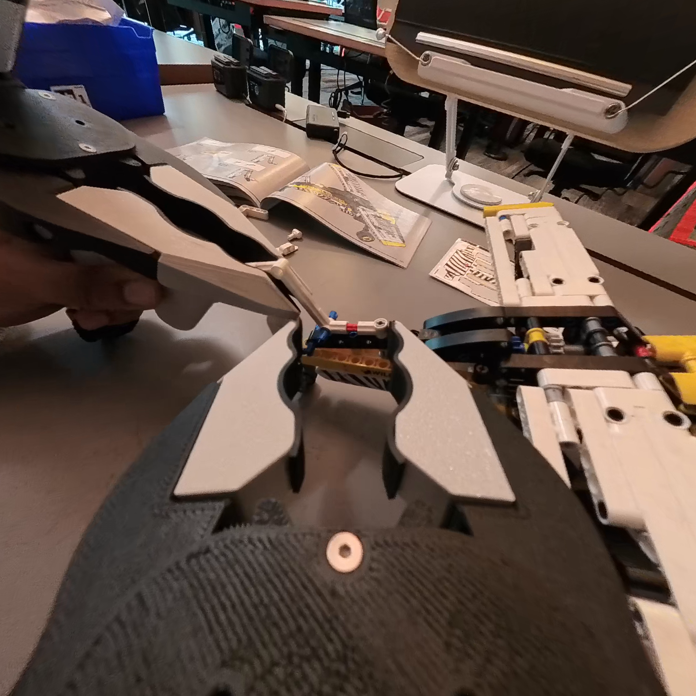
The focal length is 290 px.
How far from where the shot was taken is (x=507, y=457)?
7.1cm

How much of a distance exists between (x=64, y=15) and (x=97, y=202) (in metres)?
0.492

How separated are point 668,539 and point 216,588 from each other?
10.9 centimetres

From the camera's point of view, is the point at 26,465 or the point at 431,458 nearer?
the point at 431,458

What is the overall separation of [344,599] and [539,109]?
1.349 feet

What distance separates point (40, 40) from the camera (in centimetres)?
34.8

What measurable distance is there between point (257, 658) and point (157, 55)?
3.307ft

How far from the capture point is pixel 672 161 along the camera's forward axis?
4.249 ft

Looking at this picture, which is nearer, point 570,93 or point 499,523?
point 499,523

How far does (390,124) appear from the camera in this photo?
1724mm

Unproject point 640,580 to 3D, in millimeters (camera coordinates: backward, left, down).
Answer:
(-76, -75, 59)

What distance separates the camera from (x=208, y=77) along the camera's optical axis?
2.223 ft

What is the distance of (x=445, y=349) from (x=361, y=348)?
44mm

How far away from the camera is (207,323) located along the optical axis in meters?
0.225

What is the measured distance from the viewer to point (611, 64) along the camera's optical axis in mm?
257

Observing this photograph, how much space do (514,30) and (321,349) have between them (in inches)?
14.50

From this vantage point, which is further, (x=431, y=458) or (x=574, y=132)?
(x=574, y=132)

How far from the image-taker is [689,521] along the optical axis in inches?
3.11

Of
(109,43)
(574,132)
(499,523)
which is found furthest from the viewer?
(109,43)

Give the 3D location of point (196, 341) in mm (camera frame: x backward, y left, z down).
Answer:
(-214, 110, -5)

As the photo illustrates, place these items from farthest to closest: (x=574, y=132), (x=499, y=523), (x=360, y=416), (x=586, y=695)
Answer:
(x=574, y=132) > (x=360, y=416) > (x=499, y=523) > (x=586, y=695)

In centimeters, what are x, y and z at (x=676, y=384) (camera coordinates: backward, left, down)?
(-11.7, -12.9, 1.4)

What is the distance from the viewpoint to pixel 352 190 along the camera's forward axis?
36.8 cm
